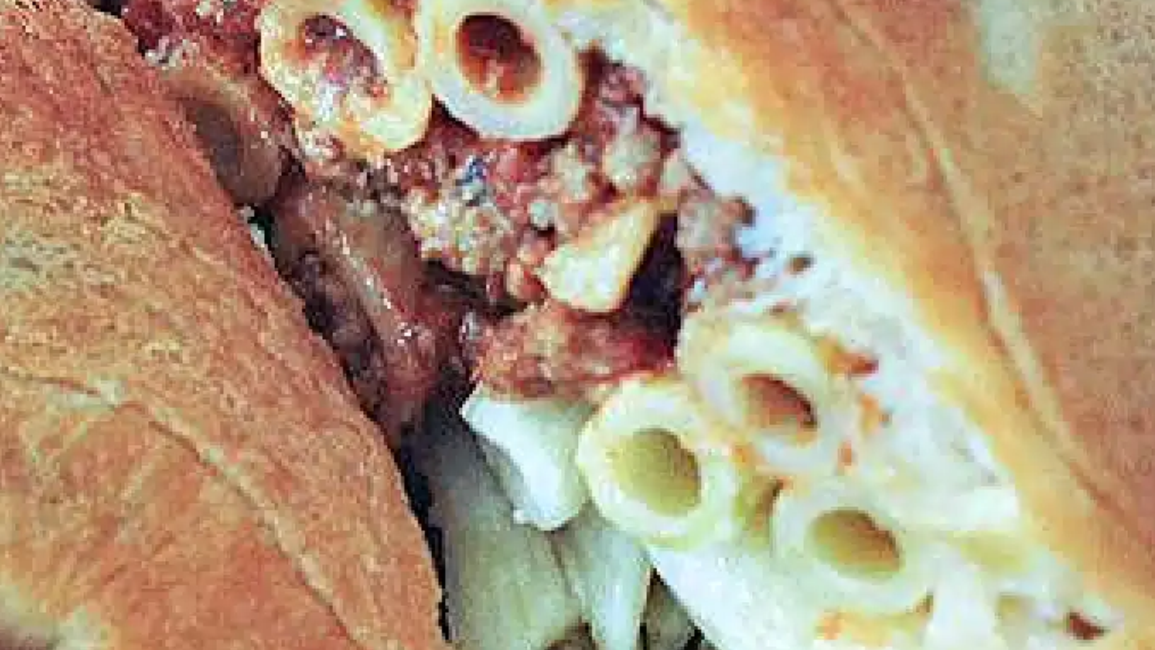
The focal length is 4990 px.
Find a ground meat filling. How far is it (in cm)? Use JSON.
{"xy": [435, 203], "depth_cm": 39.7}
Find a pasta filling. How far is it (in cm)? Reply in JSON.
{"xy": [700, 531], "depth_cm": 38.3}
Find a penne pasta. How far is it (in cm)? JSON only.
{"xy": [490, 567], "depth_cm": 40.3}
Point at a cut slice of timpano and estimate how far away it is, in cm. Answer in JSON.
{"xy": [886, 379], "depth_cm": 37.0}
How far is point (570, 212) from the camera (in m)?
0.385
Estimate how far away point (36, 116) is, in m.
0.397
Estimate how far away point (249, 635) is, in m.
0.375
